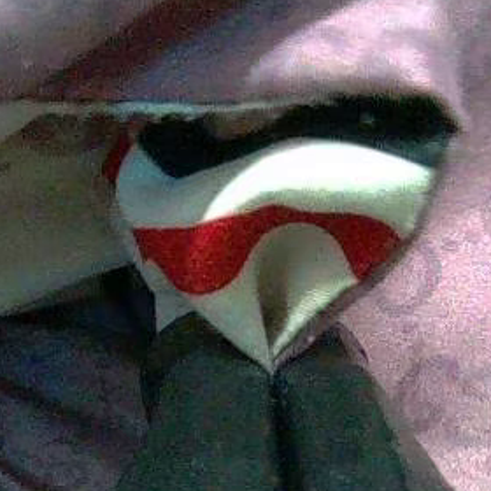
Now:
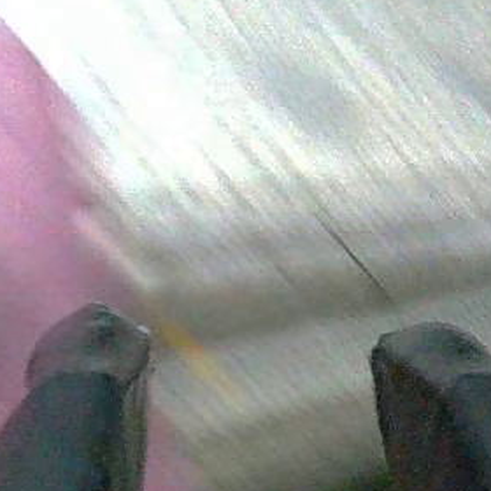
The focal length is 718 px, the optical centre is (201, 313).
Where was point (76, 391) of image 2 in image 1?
on the gripper
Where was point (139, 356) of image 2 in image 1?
on the gripper
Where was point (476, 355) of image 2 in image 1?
on the gripper
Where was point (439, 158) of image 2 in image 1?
out of view
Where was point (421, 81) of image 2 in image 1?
out of view
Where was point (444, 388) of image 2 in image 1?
on the gripper
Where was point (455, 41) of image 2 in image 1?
out of view
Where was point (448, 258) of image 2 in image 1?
out of view
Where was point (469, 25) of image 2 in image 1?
out of view
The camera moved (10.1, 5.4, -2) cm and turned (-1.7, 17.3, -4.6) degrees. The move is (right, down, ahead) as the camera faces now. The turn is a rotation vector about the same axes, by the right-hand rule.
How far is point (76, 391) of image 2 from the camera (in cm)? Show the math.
In image 1: it moves with the camera, so can't triangulate
Depth ≈ 7.1 cm
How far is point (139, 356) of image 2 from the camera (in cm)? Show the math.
In image 1: it moves with the camera, so can't triangulate
Depth ≈ 8.9 cm
